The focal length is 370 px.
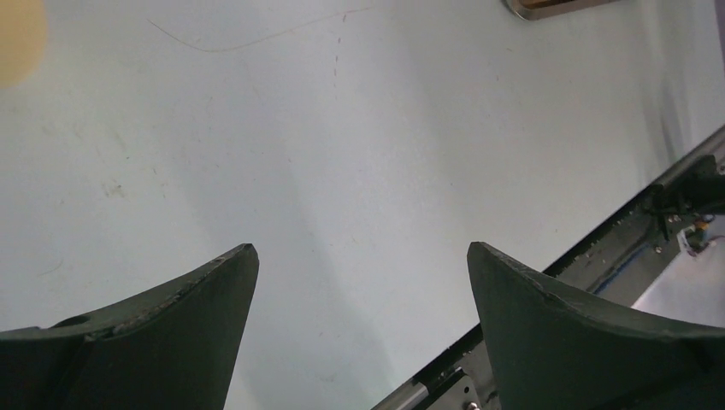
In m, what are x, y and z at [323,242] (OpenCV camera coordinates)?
(-0.032, 0.028, 0.285)

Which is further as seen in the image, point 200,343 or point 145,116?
point 145,116

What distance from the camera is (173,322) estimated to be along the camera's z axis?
86 millimetres

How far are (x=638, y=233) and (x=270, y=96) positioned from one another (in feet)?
1.73

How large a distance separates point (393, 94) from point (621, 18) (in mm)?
399

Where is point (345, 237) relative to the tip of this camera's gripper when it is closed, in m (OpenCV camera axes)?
(-0.014, 0.006, 0.146)

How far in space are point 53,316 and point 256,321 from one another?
4.54 inches

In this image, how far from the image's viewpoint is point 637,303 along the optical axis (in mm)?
508

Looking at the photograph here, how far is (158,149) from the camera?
0.23 m

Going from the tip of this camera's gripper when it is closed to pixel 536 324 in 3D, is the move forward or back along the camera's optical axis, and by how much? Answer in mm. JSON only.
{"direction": "back", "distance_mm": 59}

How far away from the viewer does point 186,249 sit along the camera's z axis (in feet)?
0.78

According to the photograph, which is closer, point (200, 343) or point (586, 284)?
point (200, 343)

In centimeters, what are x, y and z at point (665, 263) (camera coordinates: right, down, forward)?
(45.2, 8.8, 54.8)

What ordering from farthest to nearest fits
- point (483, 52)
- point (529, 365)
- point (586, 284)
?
point (586, 284), point (483, 52), point (529, 365)

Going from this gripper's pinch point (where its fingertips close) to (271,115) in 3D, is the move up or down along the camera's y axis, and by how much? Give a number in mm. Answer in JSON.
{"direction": "up", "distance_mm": 84}

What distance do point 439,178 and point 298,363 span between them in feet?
0.65

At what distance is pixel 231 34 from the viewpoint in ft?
0.82

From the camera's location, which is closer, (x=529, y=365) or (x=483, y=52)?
(x=529, y=365)

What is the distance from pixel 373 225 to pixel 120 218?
177mm

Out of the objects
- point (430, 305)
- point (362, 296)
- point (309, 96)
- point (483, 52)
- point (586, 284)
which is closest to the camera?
point (309, 96)

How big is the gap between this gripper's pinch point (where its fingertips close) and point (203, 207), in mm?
143

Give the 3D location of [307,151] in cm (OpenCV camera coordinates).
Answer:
(-4.4, -4.1, 27.8)

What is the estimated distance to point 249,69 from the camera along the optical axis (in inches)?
10.14

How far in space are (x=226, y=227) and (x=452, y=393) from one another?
0.25m

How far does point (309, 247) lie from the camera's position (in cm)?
28.0

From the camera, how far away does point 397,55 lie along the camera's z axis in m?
0.32

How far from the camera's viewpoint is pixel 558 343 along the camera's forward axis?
8.0cm
